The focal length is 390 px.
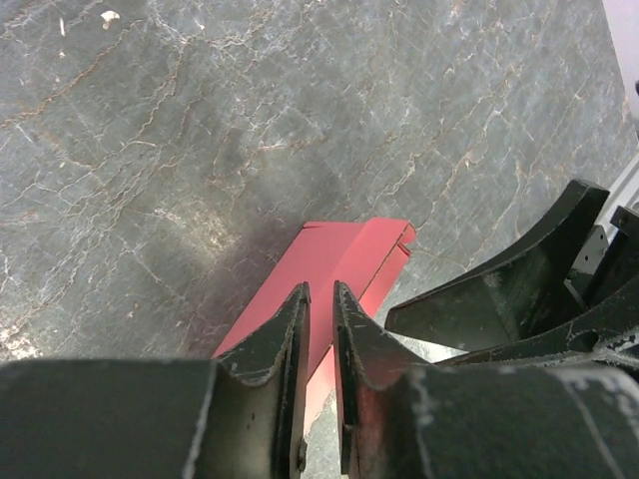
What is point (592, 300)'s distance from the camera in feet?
0.571

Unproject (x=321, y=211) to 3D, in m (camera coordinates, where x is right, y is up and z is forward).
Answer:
(-0.003, 0.020, 0.268)

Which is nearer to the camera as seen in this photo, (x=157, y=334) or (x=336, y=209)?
(x=157, y=334)

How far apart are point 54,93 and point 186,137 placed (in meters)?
0.064

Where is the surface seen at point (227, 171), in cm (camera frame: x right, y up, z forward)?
(-5.9, 4.1, 23.3)

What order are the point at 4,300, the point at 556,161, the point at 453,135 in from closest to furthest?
1. the point at 4,300
2. the point at 453,135
3. the point at 556,161

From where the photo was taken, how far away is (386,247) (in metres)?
0.174

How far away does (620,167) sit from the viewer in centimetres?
48.3

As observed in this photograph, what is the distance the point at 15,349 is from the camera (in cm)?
18.5

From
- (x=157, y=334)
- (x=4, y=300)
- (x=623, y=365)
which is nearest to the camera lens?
(x=623, y=365)

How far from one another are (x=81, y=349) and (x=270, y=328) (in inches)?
6.03

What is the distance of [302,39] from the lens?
0.838 ft

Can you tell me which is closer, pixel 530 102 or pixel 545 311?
pixel 545 311

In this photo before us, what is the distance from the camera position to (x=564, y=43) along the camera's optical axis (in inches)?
16.22

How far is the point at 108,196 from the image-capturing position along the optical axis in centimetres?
20.2

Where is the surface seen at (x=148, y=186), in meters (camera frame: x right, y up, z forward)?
(-0.097, 0.030, 0.212)

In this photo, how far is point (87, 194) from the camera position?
7.78 inches

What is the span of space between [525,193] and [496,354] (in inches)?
11.28

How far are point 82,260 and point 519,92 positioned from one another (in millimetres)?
390

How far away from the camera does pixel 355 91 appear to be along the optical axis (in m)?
0.278

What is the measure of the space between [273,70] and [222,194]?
8.6 centimetres

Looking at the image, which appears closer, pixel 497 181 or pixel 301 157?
pixel 301 157

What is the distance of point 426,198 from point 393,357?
257 mm
